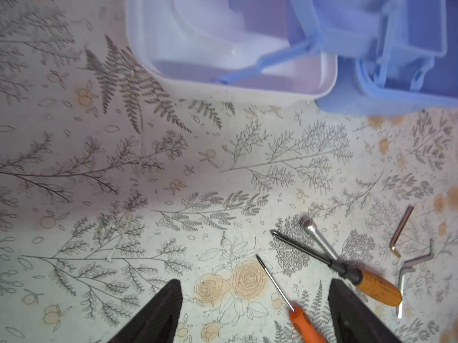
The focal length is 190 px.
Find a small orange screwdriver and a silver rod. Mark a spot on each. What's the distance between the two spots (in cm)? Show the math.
Small orange screwdriver: at (301, 323), depth ≈ 21.1 cm
Silver rod: at (259, 260), depth ≈ 20.2 cm
Difference in the image plane ≈ 8.3 cm
Depth difference = 21.1 − 20.2 = 0.9 cm
Total distance = √(difference in the image plane² + depth difference²) = √(8.3² + 0.9²) = 8.3 cm
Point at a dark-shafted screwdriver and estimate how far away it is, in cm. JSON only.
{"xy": [368, 282], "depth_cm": 22.7}
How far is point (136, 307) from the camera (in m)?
0.167
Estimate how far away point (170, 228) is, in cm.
17.6
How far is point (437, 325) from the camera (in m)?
0.299
